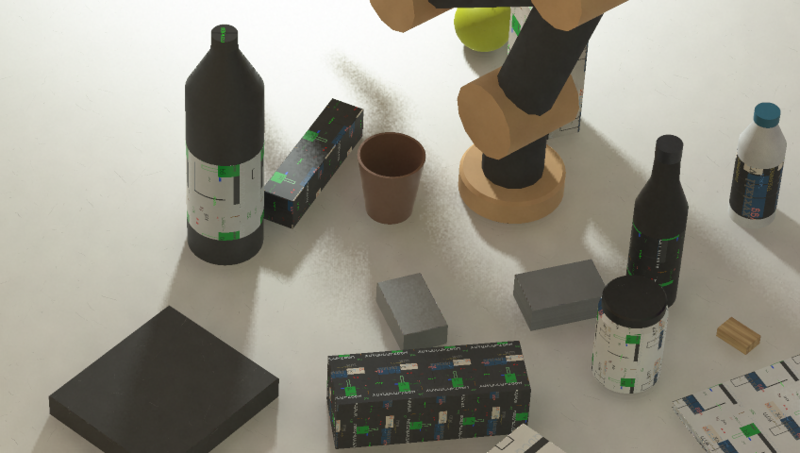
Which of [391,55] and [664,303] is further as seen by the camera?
[391,55]

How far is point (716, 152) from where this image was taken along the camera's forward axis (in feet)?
12.212

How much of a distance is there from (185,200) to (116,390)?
13.33 inches

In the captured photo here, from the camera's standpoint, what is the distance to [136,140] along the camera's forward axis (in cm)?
370.1

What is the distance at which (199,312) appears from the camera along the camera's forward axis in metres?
3.498

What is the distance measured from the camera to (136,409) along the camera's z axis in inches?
131.84

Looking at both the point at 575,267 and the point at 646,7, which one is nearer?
the point at 575,267

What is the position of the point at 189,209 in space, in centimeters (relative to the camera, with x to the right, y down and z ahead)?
(-23.9, -2.0, 352.8)

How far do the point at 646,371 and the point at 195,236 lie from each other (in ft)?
1.777

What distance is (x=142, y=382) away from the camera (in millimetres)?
3377

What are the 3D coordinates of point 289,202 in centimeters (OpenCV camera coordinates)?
(-12.7, -2.8, 357.3)

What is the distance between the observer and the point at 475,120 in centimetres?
355.9

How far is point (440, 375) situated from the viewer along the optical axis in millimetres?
3345

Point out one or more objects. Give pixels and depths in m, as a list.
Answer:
- block [558,294]: 3.491 m

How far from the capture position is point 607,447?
3.373m

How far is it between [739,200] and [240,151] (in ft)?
1.964

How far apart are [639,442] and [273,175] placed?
1.799ft
